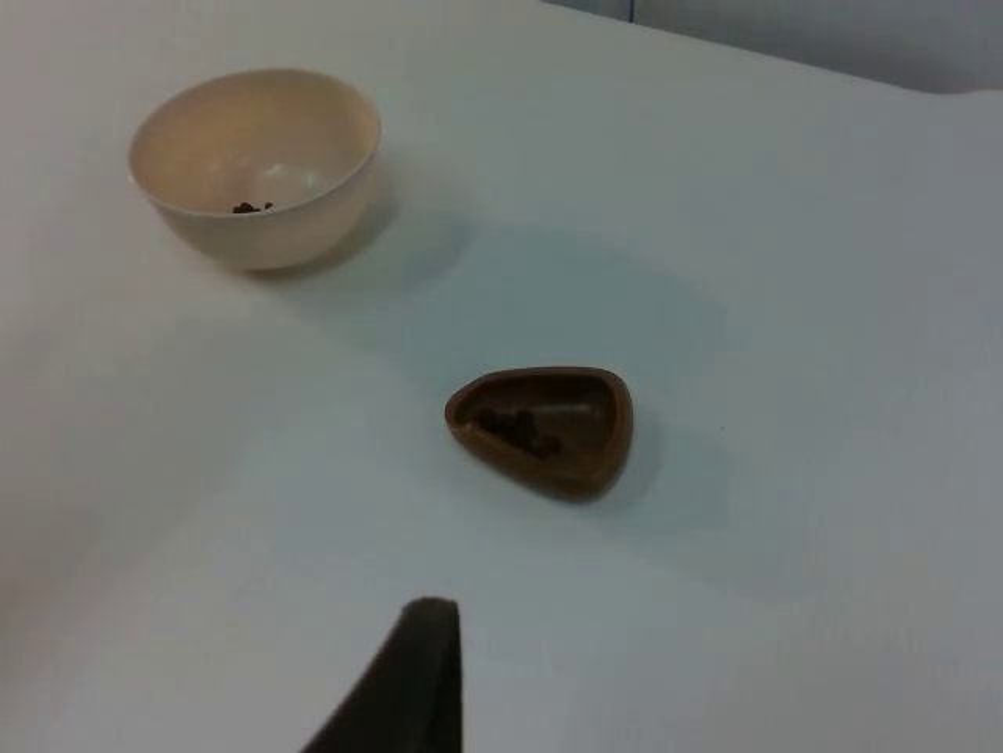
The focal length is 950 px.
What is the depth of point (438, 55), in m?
0.744
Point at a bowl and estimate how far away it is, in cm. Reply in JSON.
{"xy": [276, 145], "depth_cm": 62.5}
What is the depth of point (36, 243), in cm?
61.0
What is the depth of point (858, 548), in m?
0.441
